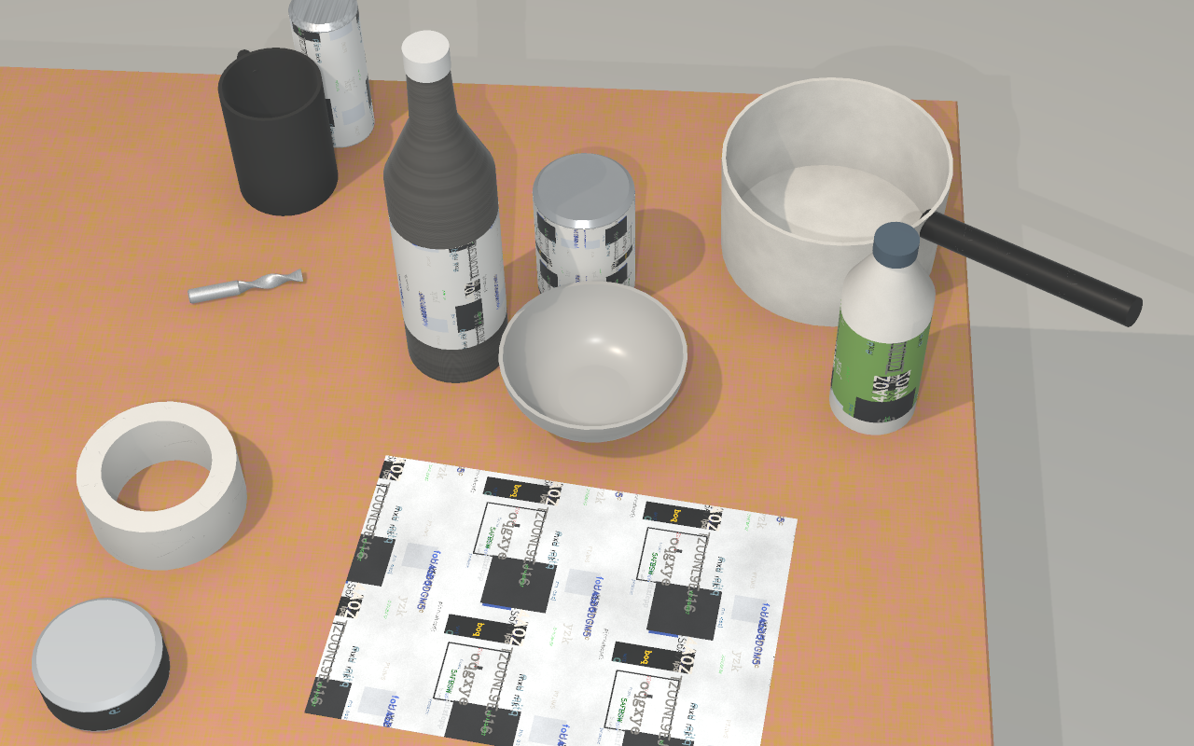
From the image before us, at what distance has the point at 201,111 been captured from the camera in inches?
66.13

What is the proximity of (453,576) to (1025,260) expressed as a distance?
0.45m

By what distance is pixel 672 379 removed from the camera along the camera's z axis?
147.0cm

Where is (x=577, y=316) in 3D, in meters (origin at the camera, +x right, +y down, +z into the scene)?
(-0.014, -0.042, 1.508)

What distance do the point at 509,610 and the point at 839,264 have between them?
13.60 inches

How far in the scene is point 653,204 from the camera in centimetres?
160.9

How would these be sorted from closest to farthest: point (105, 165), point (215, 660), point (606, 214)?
point (215, 660) → point (606, 214) → point (105, 165)

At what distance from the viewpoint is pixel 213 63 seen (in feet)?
8.96

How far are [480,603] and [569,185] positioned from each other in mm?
310

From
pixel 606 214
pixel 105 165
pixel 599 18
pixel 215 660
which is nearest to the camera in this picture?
pixel 215 660

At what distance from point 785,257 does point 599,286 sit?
0.14m

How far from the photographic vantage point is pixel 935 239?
146.8 cm

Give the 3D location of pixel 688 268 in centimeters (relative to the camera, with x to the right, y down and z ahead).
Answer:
(7.0, -8.1, 156.9)

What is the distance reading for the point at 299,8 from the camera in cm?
155.7

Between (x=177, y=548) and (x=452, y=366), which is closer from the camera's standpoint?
(x=177, y=548)

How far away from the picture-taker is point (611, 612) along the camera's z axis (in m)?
1.38

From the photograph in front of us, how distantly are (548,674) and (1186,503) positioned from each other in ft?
3.79

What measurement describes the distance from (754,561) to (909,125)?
374mm

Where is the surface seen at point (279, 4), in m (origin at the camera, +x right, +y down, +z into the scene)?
(-0.435, -0.505, 2.801)

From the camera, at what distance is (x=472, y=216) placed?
137.1cm

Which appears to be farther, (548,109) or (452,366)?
(548,109)

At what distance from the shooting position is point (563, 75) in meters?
2.71

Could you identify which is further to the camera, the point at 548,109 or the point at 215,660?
the point at 548,109
